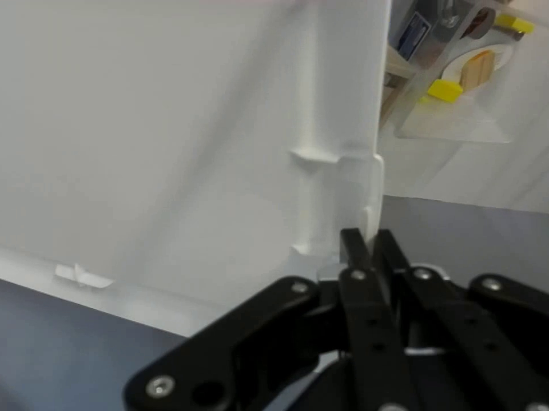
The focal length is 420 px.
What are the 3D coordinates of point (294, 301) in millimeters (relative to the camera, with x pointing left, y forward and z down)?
(-6, 114, 26)

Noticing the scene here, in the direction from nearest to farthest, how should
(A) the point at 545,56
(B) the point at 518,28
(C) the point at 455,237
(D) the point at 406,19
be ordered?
1. (D) the point at 406,19
2. (B) the point at 518,28
3. (A) the point at 545,56
4. (C) the point at 455,237

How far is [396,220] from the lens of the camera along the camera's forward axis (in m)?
0.875

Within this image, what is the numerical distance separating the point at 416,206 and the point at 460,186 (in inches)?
6.38

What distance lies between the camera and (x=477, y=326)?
0.094 m

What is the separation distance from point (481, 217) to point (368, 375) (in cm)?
115.0

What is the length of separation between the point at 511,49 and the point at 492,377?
797mm

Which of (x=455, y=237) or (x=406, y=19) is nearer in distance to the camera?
(x=406, y=19)

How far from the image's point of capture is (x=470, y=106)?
2.602ft

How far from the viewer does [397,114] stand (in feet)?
1.755

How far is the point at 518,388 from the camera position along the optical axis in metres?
0.073

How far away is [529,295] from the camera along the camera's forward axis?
0.112 m

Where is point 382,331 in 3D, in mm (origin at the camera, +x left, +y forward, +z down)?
(-24, 93, 29)

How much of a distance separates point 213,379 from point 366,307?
0.040 meters

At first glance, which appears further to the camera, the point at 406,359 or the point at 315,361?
the point at 315,361

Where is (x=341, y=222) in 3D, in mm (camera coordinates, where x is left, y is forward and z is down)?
(-26, 162, 7)

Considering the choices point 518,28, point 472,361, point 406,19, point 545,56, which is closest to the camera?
point 472,361

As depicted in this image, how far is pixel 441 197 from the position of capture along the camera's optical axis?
1031 millimetres

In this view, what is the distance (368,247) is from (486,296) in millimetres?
53

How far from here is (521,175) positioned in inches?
44.38

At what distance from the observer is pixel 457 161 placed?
936mm

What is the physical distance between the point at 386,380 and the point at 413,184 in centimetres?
90.5

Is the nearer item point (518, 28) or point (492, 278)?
point (492, 278)
